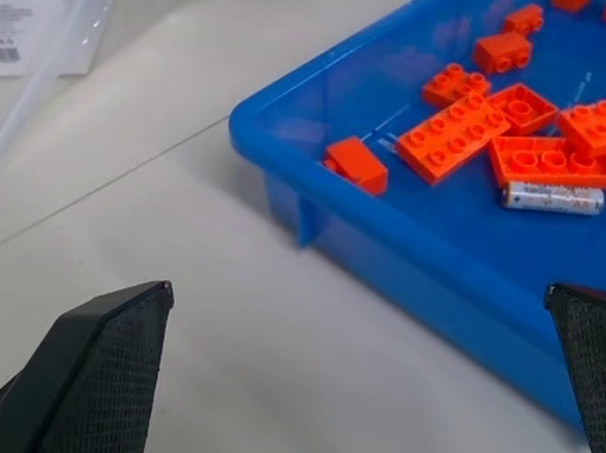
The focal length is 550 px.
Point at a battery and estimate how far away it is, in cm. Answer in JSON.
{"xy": [552, 197], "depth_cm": 25.5}
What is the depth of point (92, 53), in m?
0.34
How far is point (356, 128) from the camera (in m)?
0.29
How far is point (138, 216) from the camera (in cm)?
27.0
